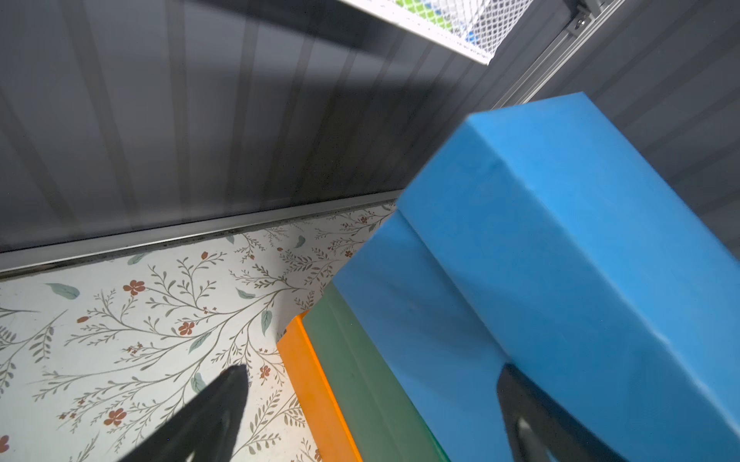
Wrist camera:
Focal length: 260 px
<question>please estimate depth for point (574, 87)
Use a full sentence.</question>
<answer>The range from the camera to point (574, 87) is 495 millimetres.</answer>
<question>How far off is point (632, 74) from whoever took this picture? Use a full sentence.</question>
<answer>The depth at point (632, 74) is 434 millimetres.</answer>
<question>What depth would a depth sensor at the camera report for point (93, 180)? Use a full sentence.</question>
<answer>In this image, the depth of point (93, 180) is roughly 274 millimetres.</answer>
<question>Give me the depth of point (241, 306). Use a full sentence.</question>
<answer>Measured from the camera, point (241, 306) is 354 millimetres away.</answer>
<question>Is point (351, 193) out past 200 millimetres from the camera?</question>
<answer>Yep</answer>
